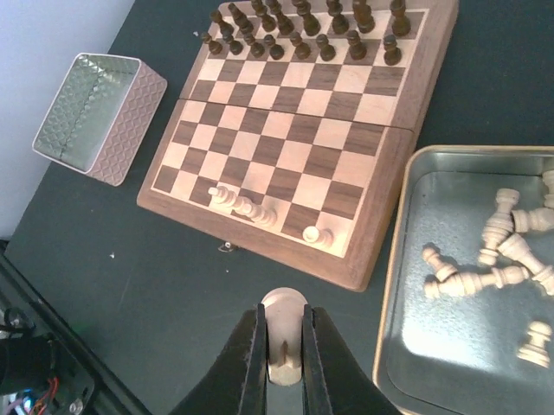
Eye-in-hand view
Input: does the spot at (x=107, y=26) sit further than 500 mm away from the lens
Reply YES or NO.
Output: YES
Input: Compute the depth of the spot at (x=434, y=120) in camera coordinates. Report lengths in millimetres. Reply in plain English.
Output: Relative to the camera, the spot at (x=434, y=120) sits at a depth of 302 mm.
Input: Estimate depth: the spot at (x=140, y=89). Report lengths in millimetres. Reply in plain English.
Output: In camera coordinates, the spot at (x=140, y=89) has a depth of 452 mm.
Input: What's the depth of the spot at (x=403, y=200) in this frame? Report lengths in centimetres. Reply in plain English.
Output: The distance from the camera to the spot at (x=403, y=200) is 24.2 cm.
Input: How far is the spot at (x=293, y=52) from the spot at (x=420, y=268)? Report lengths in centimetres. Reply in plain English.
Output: A straight line from the spot at (x=293, y=52) to the spot at (x=420, y=268) would be 25.5 cm long.
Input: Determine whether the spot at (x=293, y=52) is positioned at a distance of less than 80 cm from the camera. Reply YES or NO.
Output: YES
